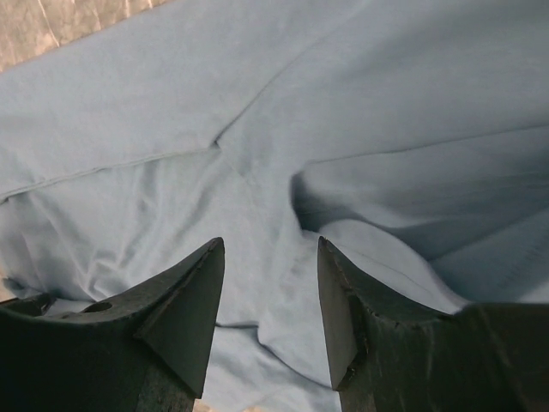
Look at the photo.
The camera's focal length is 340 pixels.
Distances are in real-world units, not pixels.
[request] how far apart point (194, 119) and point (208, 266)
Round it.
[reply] 12 cm
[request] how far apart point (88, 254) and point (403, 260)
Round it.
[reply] 29 cm
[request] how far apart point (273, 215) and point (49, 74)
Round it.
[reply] 21 cm
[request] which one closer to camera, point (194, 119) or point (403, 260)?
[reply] Point (403, 260)
